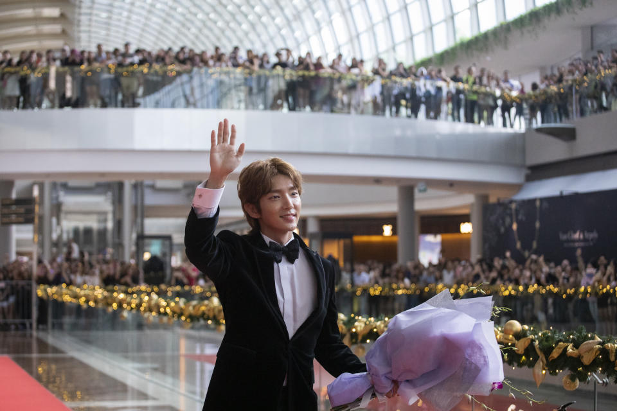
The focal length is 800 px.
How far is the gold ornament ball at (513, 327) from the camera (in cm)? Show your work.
Edge pixels: (503, 327), (522, 327)
Real span ≈ 10.4 cm
Span in the image = 522 - 503 = 19 px
Distance from the camera = focal length · real span / span in the image = 800 · 10.4 / 19 = 437.9 cm
